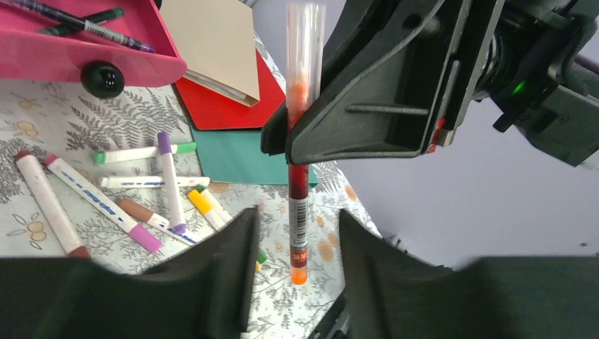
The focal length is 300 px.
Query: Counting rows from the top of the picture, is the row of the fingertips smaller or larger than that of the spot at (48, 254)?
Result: smaller
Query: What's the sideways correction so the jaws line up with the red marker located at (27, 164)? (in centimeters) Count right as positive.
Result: -21.8
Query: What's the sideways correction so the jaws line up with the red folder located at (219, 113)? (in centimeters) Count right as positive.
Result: -12.1
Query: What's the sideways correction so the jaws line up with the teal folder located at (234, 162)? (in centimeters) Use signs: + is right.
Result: -9.5
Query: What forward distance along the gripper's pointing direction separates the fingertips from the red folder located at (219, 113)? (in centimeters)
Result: 27.9
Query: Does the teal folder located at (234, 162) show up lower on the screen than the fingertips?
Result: no
